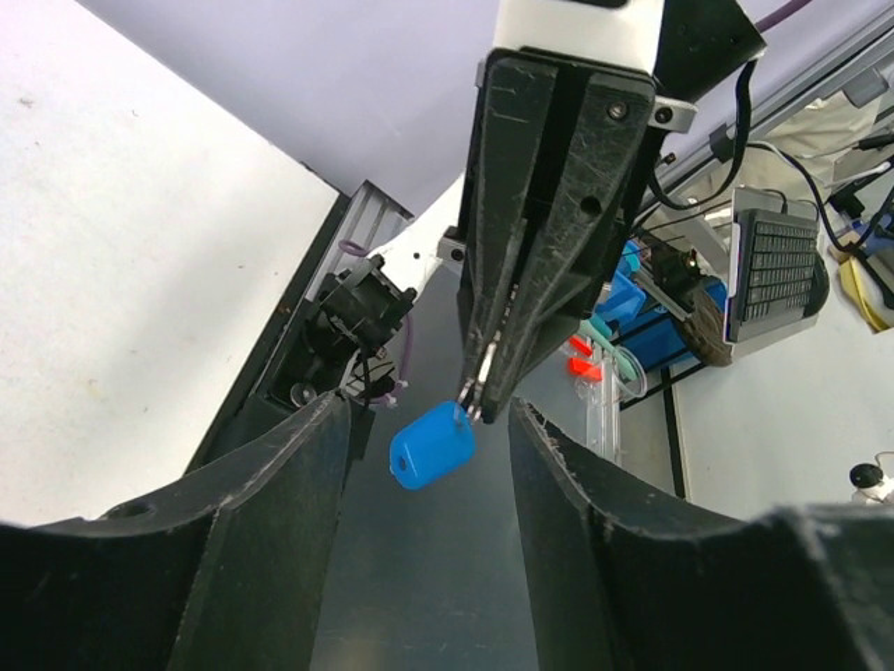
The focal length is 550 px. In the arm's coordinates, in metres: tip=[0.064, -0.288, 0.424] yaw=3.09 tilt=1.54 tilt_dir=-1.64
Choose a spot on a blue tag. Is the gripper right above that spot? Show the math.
Blue tag: at (436, 443)
Where the gripper would land: (103, 618)
Gap right in the picture ≈ 0.018 m
Gap up in the picture ≈ 0.002 m
Picture right, in the arm's axes = (cos(yaw), sin(yaw)) = (cos(3.09), sin(3.09)) = (-0.999, 0.052)
Picture up, in the arm's axes = (-sin(yaw), cos(yaw)) = (-0.052, -0.999)
Move = gap right · picture right + gap up · picture up = 0.018 · (-0.999, 0.052) + 0.002 · (-0.052, -0.999) = (-0.018, -0.001) m
Goal = tip + move = (0.064, -0.288) + (-0.018, -0.001) = (0.046, -0.289) m
Distance to move = √((-0.018)² + (-0.001)²) = 0.018 m
Lined up (within 0.02 m)? 0.018 < 0.02, so yes
